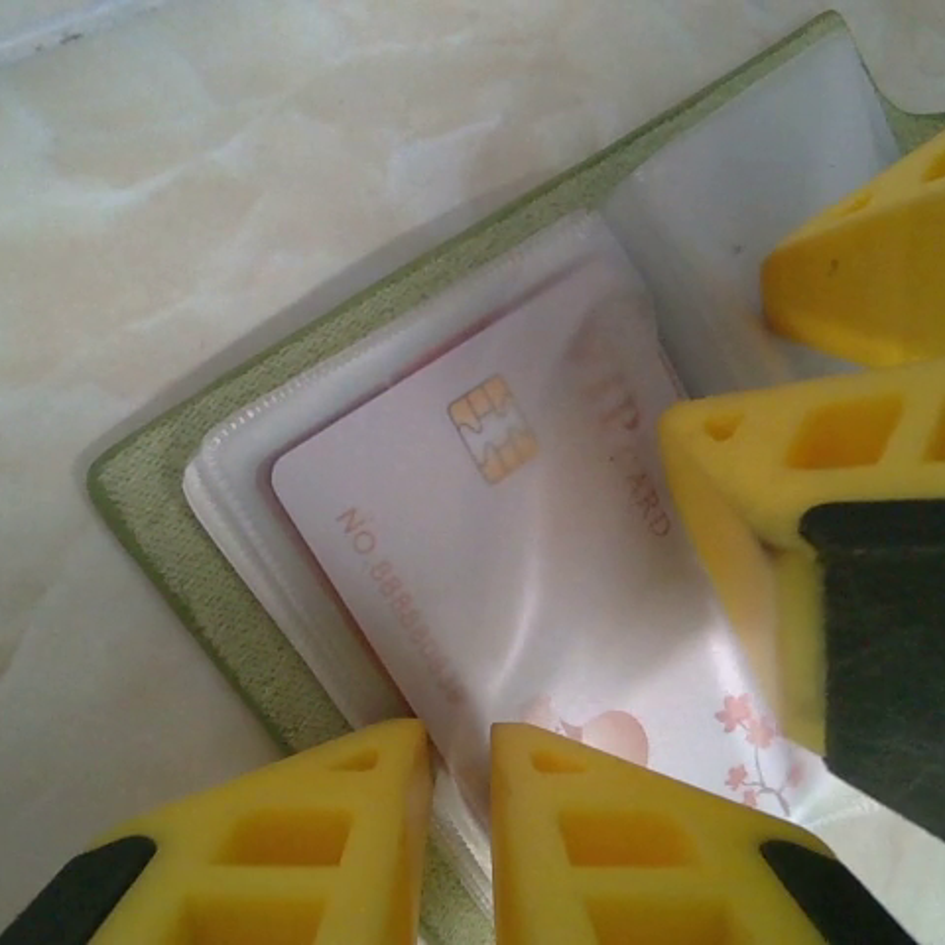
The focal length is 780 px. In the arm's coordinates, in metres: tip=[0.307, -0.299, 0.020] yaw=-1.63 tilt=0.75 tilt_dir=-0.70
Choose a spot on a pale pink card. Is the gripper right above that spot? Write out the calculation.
Pale pink card: pixel (483, 571)
Going straight down, the gripper lands at: (452, 761)
Offset right in the picture ~ 0.003 m
Offset up in the picture ~ 0.022 m
Picture right, in the arm's axes = (cos(yaw), sin(yaw)) = (cos(-1.63), sin(-1.63)) = (-0.059, -0.998)
Picture up, in the arm's axes = (-sin(yaw), cos(yaw)) = (0.998, -0.059)
Move = offset right * picture right + offset up * picture up = 0.003 * (-0.059, -0.998) + 0.022 * (0.998, -0.059) = (0.022, -0.004) m
Target = tip + move = (0.307, -0.299) + (0.022, -0.004) = (0.329, -0.303) m
Length of the move = sqrt(0.022**2 + (-0.004)**2) = 0.022 m
Lined up (within 0.02 m)? 0.022 >= 0.02, so no
